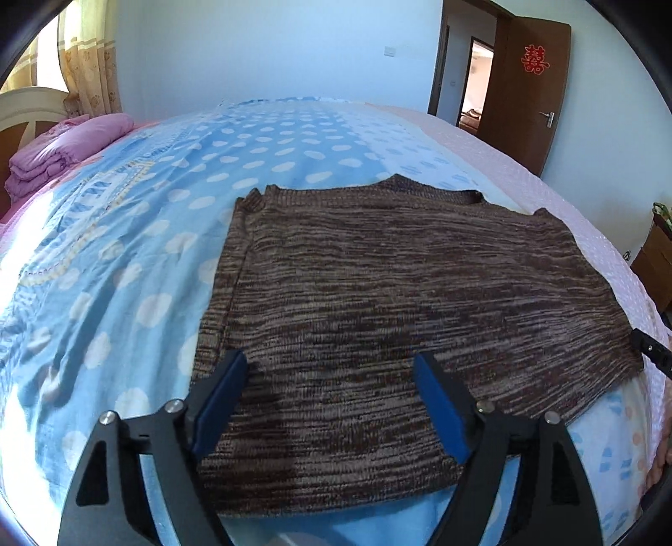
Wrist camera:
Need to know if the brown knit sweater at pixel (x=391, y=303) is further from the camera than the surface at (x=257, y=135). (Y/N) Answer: N
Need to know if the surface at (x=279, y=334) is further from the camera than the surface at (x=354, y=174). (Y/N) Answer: N
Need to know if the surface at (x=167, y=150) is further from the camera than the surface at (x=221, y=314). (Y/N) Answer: Y
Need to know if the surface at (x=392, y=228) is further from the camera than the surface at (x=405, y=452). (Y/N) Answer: Y
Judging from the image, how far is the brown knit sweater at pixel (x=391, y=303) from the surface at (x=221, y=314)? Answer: 3.8 inches
